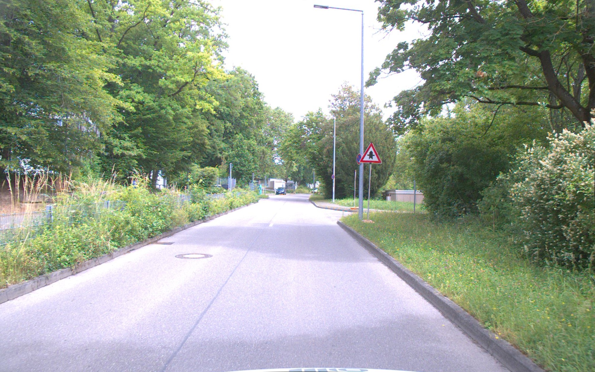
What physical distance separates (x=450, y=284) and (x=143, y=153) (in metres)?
29.4

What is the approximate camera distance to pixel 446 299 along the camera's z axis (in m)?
6.52

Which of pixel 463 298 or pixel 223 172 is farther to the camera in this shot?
pixel 223 172

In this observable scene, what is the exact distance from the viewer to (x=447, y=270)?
744cm

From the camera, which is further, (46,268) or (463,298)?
(46,268)

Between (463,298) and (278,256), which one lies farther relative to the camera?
(278,256)

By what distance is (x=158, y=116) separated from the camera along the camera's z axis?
34414 millimetres

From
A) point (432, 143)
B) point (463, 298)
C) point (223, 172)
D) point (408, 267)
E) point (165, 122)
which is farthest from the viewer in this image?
point (223, 172)

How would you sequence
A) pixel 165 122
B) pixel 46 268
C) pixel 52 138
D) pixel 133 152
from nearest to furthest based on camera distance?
pixel 46 268, pixel 52 138, pixel 133 152, pixel 165 122

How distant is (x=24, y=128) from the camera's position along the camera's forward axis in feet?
60.6

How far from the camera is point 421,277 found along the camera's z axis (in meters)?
7.87

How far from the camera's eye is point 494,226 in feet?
42.0

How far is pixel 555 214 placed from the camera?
8.03 m

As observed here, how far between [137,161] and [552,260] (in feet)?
91.6

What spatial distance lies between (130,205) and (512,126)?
43.3 feet

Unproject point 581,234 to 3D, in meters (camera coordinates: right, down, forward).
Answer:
(4.20, 0.74, 7.54)

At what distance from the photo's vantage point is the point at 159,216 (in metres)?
13.8

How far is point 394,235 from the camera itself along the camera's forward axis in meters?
12.9

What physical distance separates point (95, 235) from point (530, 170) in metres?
8.00

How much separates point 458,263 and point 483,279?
1.74m

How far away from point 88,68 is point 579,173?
2037 cm

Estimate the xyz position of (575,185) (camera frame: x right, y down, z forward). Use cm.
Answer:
(376, 4, 687)

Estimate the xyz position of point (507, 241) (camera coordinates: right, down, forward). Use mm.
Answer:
(4646, 1268, 11318)
